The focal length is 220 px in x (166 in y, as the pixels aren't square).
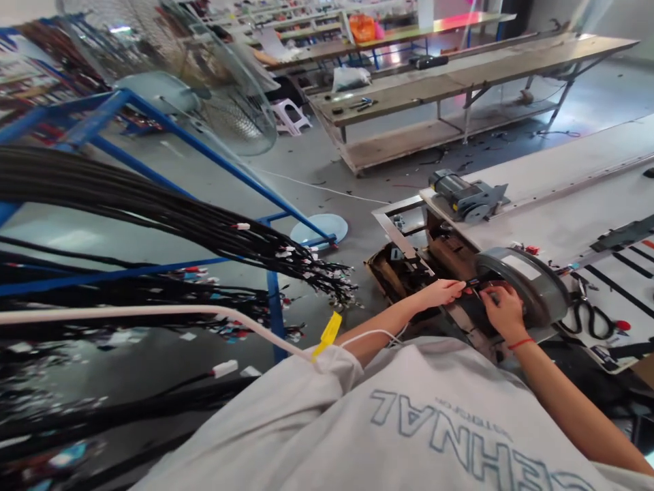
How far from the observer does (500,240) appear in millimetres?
495

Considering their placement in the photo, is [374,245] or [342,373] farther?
[374,245]

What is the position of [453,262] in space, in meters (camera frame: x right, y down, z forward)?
(0.479, 0.090, 0.747)

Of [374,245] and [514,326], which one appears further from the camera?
[374,245]

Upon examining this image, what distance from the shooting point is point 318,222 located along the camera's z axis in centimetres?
202.4

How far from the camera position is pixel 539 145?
167.1 cm

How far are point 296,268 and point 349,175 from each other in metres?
1.86

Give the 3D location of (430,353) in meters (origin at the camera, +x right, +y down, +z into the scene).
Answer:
(0.177, 0.259, 0.356)

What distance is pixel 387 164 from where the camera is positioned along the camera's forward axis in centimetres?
211.2

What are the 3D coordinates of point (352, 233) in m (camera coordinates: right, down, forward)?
(0.219, -0.139, 2.017)

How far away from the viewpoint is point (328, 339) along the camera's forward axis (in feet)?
0.60

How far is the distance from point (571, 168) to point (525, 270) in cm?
70.4

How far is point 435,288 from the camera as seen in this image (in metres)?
0.39

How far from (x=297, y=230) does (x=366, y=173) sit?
38.87 inches

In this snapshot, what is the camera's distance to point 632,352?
0.835ft

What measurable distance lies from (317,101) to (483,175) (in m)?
1.56

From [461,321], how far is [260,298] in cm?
97.4

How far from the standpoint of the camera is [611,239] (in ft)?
1.03

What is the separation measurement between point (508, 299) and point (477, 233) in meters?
0.31

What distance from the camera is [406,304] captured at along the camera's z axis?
374 mm
